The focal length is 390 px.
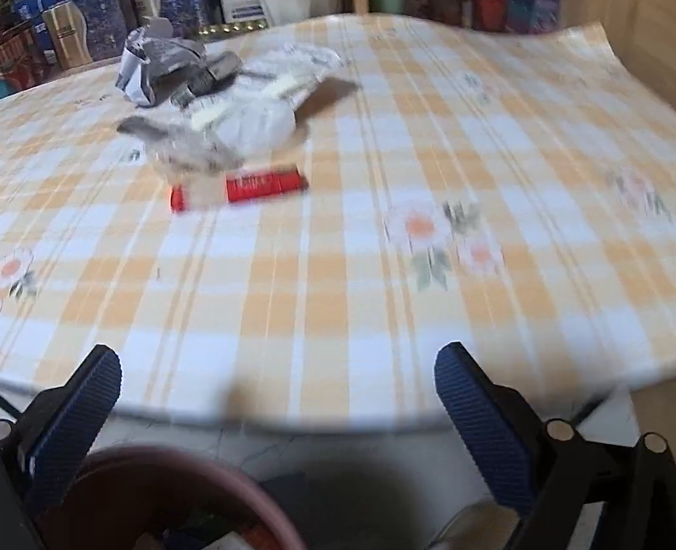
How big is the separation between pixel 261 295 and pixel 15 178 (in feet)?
0.997

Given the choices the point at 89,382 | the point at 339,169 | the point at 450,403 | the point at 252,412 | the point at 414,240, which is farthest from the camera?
the point at 339,169

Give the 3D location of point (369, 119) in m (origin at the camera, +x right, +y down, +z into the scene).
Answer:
(0.029, -0.127, 0.307)

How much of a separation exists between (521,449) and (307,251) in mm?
155

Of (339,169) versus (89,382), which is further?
(339,169)

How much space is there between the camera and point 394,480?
56.7cm

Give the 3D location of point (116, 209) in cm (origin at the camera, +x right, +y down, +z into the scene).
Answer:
(-15.1, -4.3, 23.7)

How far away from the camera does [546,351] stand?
0.161 metres

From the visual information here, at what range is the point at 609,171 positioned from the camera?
25.7 centimetres

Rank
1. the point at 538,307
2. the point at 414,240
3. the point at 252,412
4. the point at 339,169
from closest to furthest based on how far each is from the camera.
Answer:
the point at 252,412, the point at 538,307, the point at 414,240, the point at 339,169

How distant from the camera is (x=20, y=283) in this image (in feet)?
0.625

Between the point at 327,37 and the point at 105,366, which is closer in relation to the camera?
the point at 105,366

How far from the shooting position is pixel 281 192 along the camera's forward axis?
0.238m

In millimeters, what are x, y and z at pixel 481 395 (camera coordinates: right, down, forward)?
(36, 30, 90)

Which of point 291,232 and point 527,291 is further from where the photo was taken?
point 291,232

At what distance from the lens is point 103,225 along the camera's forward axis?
0.741ft

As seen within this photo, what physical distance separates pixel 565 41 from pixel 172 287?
2.358 ft

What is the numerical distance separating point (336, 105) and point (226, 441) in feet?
1.806

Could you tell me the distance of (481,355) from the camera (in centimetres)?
16.3

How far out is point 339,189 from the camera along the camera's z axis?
24.2cm

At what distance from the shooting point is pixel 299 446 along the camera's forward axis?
0.610 m

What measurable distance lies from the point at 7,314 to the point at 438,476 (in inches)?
24.16

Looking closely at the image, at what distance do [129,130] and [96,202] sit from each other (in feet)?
0.377
